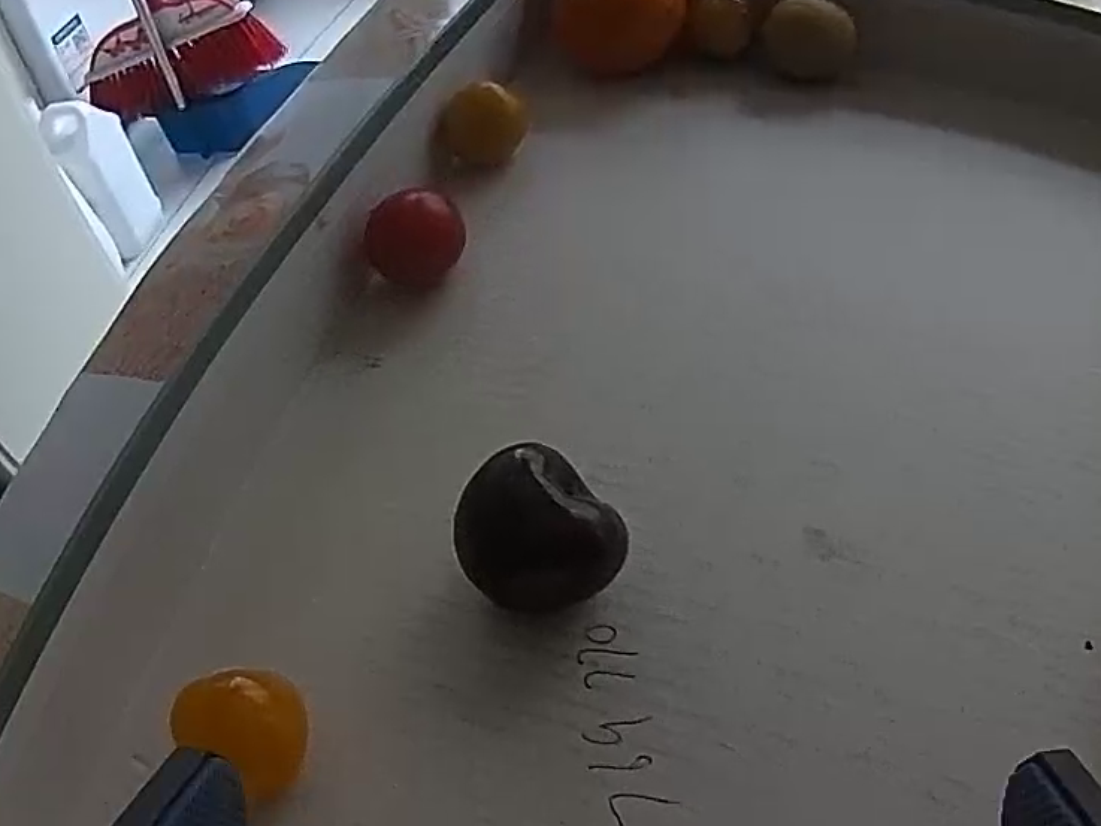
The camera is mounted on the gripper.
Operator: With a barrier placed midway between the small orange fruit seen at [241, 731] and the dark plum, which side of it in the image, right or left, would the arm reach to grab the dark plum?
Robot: Right
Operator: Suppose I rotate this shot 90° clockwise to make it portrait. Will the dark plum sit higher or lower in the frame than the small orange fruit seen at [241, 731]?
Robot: Lower
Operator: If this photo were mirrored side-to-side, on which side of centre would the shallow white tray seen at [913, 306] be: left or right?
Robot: Left
